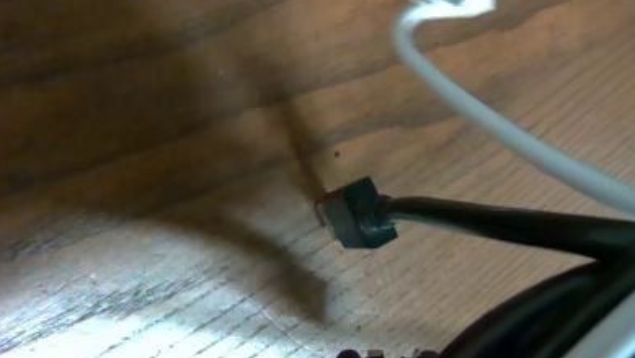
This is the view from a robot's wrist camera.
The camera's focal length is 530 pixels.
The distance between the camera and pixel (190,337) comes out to 130 mm.
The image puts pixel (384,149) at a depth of 146 mm.
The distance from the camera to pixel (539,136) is 175 mm.
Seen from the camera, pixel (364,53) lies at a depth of 137 mm.
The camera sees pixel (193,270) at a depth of 127 mm.
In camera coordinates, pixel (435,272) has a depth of 165 mm.
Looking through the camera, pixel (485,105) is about 160 mm away.
